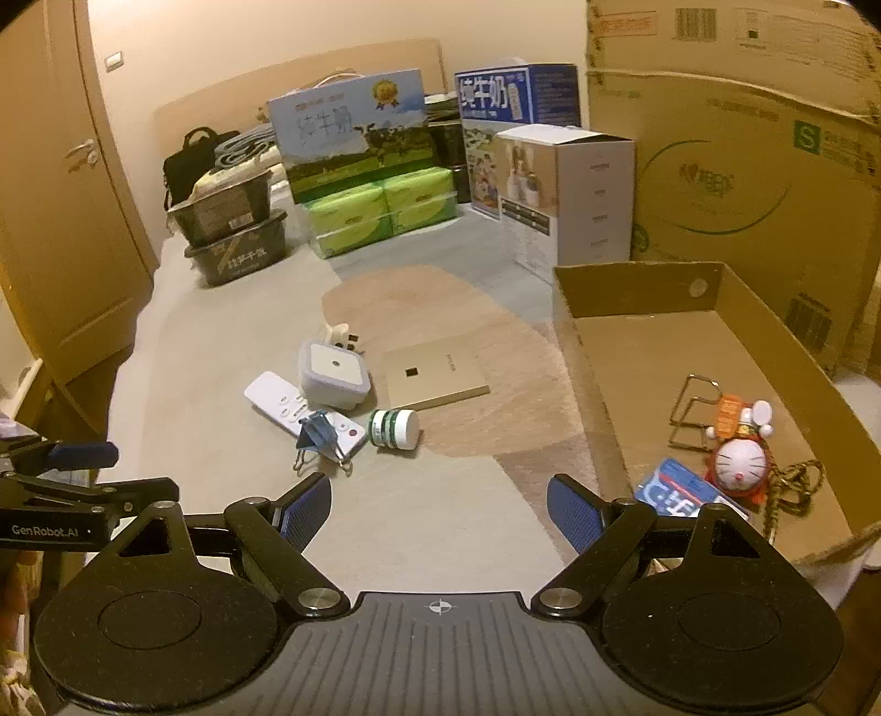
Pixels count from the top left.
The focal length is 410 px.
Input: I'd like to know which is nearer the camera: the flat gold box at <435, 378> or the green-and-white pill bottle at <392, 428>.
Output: The green-and-white pill bottle is the nearer one.
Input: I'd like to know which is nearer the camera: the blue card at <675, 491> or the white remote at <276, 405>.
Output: The blue card is the nearer one.
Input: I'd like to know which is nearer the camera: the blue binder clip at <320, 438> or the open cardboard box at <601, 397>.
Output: The open cardboard box is the nearer one.
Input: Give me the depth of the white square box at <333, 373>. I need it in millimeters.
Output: I'd estimate 351 mm.
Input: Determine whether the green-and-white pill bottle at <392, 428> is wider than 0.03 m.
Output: yes
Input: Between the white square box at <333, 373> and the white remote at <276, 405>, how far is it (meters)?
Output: Best guess: 0.071 m.
